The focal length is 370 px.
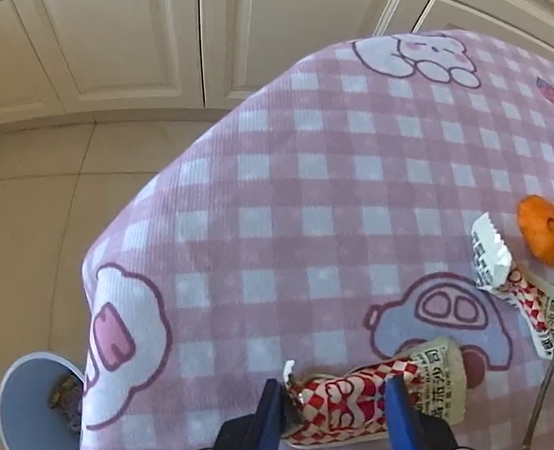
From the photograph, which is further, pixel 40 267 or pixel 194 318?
pixel 40 267

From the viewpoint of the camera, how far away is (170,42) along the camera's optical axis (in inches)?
27.62

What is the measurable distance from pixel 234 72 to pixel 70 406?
2.692ft

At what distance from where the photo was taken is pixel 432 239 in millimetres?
144

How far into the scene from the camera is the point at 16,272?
31.90 inches

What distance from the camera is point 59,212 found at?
879 millimetres

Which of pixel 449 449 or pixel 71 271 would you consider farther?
pixel 71 271

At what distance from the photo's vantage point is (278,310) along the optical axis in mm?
128

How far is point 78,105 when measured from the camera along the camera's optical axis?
2.851ft

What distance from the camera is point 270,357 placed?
12.1 cm

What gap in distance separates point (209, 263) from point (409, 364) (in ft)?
0.268

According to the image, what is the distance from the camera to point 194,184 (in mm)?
145

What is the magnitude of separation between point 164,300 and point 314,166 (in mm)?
79

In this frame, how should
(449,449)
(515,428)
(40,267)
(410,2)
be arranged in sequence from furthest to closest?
(40,267)
(410,2)
(515,428)
(449,449)

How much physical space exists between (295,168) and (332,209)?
2.3 centimetres

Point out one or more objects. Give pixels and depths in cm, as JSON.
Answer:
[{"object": "red-and-white checked snack wrapper", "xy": [377, 397], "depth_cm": 11.0}, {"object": "light blue bin", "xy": [30, 423], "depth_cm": 53.5}, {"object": "pink checked tablecloth", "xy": [329, 232], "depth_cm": 14.1}]

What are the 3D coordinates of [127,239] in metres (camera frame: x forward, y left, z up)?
(0.138, 0.059, -0.003)

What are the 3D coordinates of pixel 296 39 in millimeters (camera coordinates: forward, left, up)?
(691, -26, 385)
